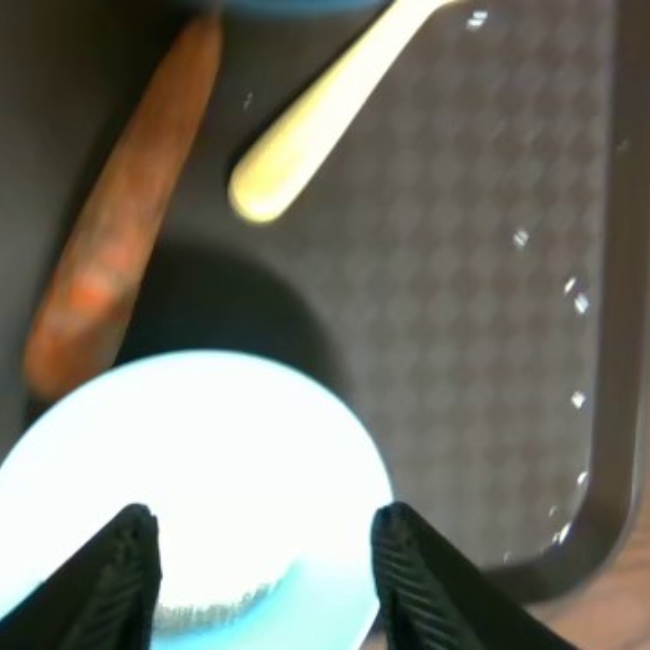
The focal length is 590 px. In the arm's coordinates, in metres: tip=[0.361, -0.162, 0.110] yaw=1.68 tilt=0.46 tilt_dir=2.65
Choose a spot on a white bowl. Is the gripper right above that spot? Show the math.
White bowl: pixel (203, 434)
Spot straight below the gripper: (173, 403)
Gap right in the image ≈ 0.011 m
Gap up in the image ≈ -0.012 m
Image right, in the arm's axes = (cos(yaw), sin(yaw)) = (cos(1.68), sin(1.68)) = (-0.109, 0.994)
Image up, in the arm's axes = (-sin(yaw), cos(yaw)) = (-0.994, -0.109)
Move = gap right · image right + gap up · image up = 0.011 · (-0.109, 0.994) + (-0.012) · (-0.994, -0.109) = (0.011, 0.012) m
New position = tip + move = (0.361, -0.162) + (0.011, 0.012) = (0.372, -0.150) m
Distance to move = √(0.011² + 0.012²) = 0.016 m
Lined up (within 0.02 m)? 0.016 < 0.02, so yes
